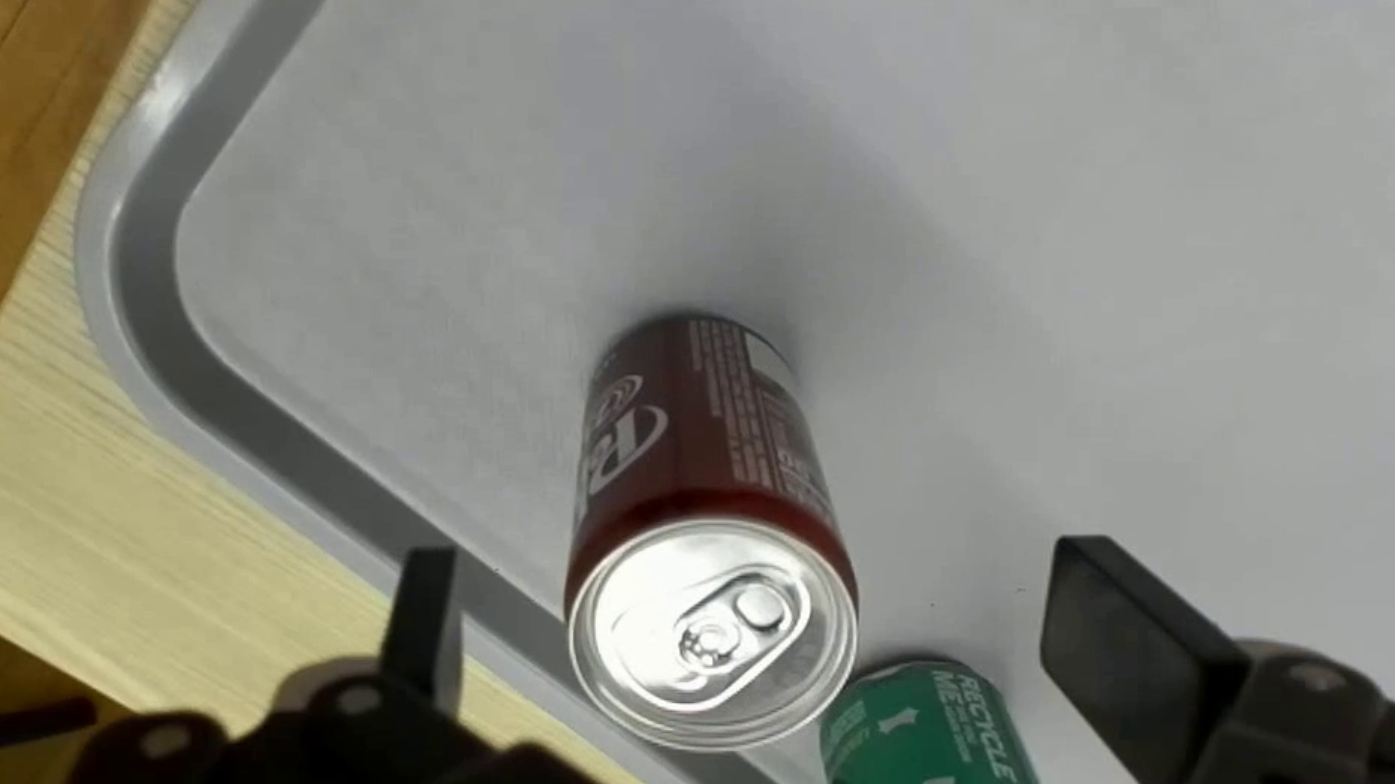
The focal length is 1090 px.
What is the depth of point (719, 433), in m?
0.221
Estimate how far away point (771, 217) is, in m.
0.273
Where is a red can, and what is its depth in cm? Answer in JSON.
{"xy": [713, 475], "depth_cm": 20.6}
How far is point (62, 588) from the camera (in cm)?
35.0
